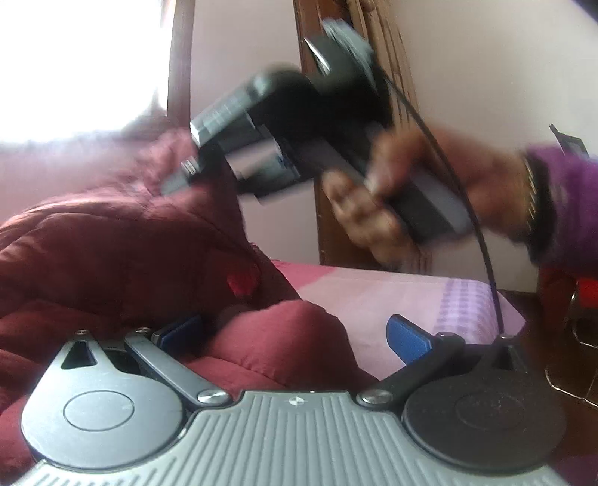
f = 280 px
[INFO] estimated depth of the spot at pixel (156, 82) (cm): 58
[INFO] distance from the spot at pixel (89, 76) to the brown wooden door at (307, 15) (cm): 107
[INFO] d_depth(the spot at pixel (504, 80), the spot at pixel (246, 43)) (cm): 34
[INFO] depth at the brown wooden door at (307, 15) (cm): 99
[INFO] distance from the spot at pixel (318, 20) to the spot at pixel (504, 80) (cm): 117
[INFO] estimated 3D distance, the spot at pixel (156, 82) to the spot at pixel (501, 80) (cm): 182
